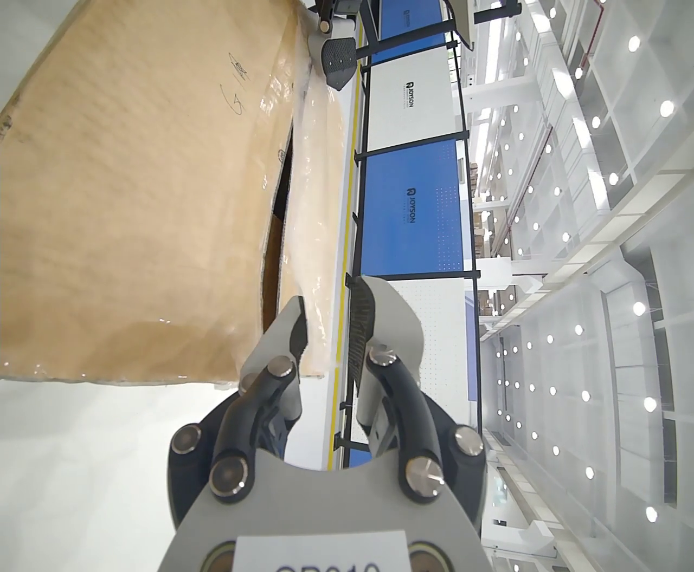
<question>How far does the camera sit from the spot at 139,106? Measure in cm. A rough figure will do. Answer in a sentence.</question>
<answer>From the viewpoint of this photo, the spot at 139,106 is 10 cm away.</answer>
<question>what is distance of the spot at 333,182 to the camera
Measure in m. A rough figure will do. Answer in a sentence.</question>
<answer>The spot at 333,182 lies at roughly 0.27 m from the camera.</answer>
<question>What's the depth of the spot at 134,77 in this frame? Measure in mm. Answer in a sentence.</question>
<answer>The spot at 134,77 has a depth from the camera of 100 mm.</answer>
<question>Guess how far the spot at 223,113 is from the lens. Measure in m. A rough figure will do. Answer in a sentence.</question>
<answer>In this image, the depth of the spot at 223,113 is roughly 0.14 m.</answer>
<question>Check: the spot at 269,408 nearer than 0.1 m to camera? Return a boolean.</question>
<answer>True</answer>
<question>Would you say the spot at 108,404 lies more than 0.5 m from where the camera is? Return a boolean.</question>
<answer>False</answer>
